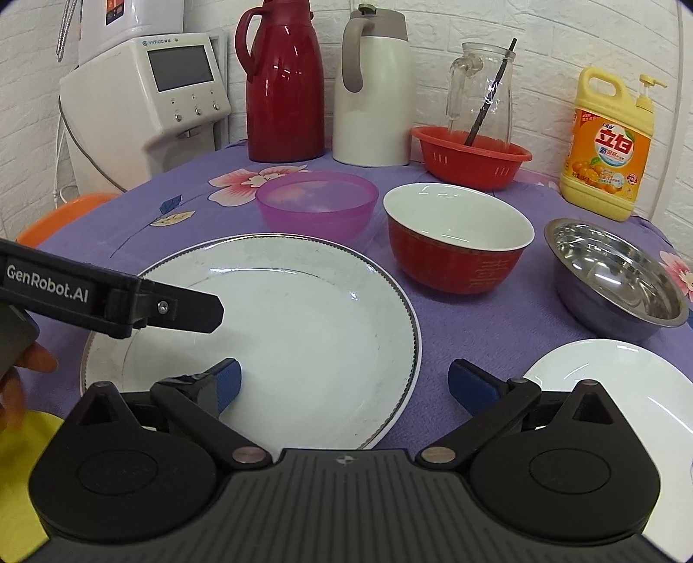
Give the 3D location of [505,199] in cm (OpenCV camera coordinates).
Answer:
(21.4, -11.2, 38.8)

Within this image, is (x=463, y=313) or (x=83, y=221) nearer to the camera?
(x=463, y=313)

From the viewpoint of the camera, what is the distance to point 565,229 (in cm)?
22.4

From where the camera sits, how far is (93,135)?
507mm

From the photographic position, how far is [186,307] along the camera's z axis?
0.12 meters

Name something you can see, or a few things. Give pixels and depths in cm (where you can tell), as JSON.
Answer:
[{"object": "white thermos", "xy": [372, 91], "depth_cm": 39.2}, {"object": "yellow detergent bottle", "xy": [610, 147]}, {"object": "white appliance", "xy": [147, 104], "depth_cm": 42.7}, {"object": "glass jug", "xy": [480, 86]}, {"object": "pink plastic bowl", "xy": [316, 201], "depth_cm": 29.1}, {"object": "steel bowl", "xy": [615, 277], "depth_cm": 20.5}]

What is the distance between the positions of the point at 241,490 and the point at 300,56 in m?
0.54

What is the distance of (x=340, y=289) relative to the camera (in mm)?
193

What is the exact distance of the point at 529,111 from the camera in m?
0.44

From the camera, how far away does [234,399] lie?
0.14 m

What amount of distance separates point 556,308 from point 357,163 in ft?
1.15

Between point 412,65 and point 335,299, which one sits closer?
point 335,299

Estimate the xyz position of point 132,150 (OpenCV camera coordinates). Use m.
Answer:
(-0.423, -0.260, 0.498)

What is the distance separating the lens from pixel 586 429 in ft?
0.17

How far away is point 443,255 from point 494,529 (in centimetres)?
15.7

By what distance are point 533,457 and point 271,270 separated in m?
0.19

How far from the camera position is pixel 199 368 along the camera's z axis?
15.1cm

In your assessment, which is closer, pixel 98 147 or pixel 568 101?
pixel 568 101
